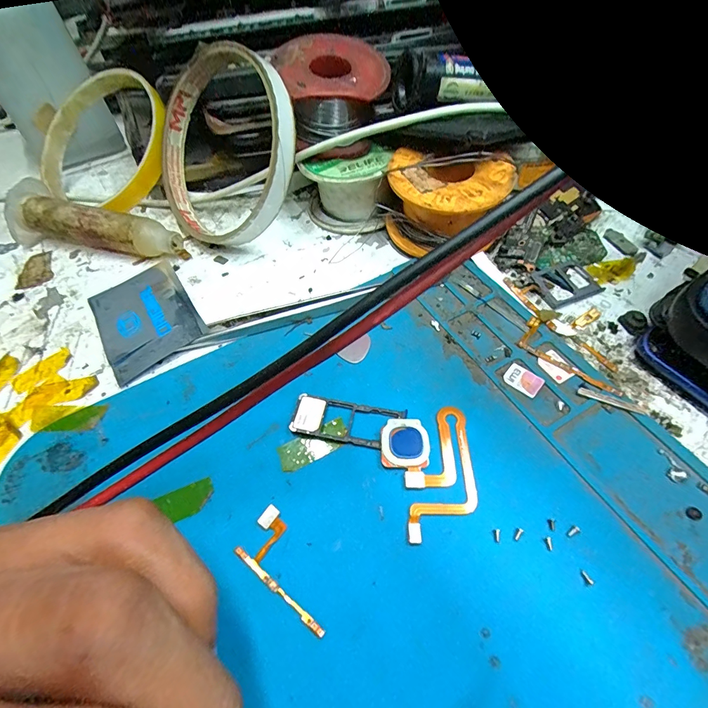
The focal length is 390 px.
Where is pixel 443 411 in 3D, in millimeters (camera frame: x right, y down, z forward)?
(31, 20, 135)

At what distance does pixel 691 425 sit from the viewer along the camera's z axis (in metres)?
0.129

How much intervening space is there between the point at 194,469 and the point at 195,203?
0.151 m

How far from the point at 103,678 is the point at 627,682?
112 mm

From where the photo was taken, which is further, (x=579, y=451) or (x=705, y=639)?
(x=579, y=451)

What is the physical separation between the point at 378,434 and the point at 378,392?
17mm

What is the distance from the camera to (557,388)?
0.453 feet

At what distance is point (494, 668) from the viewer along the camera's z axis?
0.096m

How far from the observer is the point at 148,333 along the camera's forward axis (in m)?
0.161

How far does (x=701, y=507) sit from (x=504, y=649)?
0.071 m

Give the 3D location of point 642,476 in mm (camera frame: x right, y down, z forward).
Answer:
(88, 37, 119)

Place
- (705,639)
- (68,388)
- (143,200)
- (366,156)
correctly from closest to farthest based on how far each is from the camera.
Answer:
(705,639) < (68,388) < (366,156) < (143,200)

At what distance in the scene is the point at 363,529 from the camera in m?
0.116

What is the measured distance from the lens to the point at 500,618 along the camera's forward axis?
102mm

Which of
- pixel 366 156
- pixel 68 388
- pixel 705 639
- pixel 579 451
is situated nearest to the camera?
pixel 705 639

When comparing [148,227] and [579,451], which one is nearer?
[579,451]

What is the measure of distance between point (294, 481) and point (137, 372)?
3.09 inches

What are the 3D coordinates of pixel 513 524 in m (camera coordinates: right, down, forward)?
(0.046, 0.049, 0.113)

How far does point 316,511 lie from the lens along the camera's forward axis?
120 millimetres

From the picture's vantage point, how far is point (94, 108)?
0.231 m

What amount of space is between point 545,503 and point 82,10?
1.543ft

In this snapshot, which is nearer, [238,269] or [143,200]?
[238,269]

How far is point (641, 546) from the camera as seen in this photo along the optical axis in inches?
4.28
